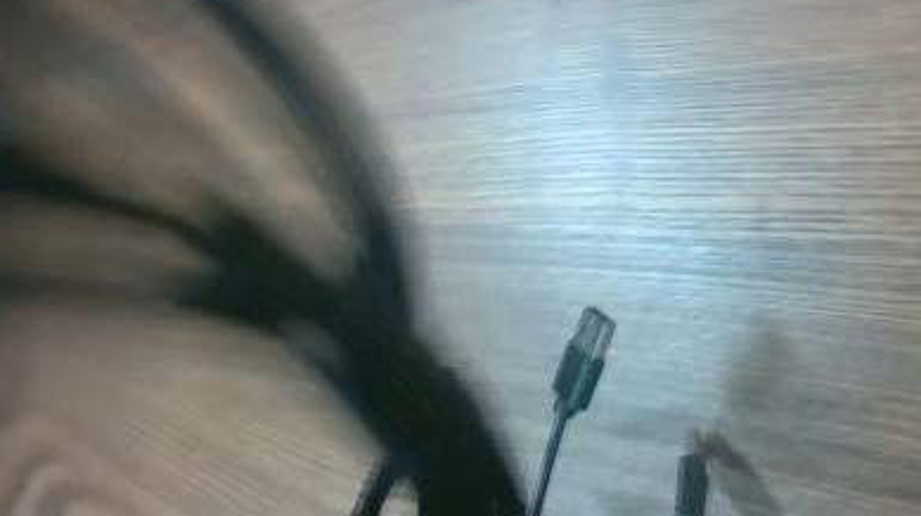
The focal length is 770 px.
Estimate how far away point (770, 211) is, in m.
0.265
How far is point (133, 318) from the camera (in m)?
0.518
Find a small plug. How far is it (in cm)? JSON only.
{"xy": [583, 363], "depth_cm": 30.0}
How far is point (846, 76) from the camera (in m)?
0.253
